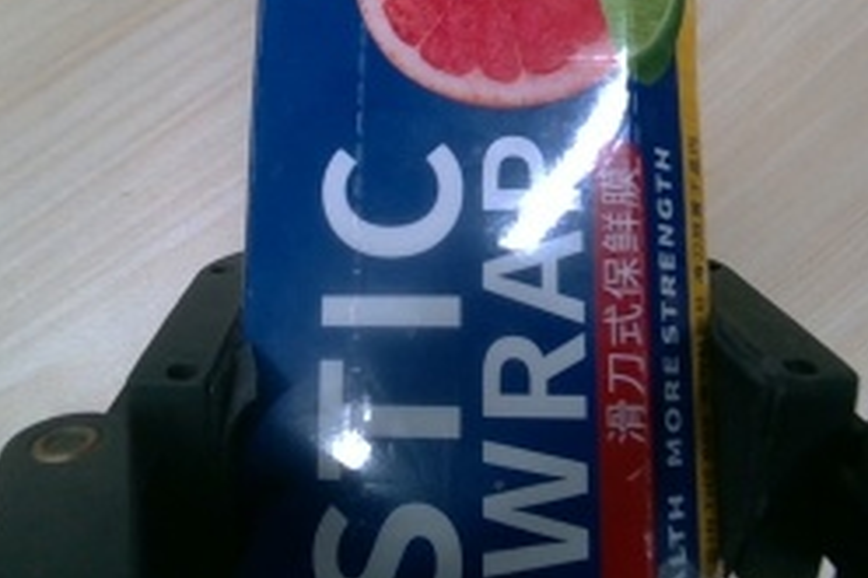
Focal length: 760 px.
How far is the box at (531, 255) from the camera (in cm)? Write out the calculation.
True size: about 4.2 cm
Edge pixels: (250, 255), (705, 255)
Size in pixels = 705 - 250 = 455 px
Distance from the camera = focal length * true size / size in pixels = 760 * 4.2 / 455 = 7.0 cm
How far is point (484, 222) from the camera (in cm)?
6.9
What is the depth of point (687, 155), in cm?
7.1
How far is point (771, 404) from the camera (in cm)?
6.5
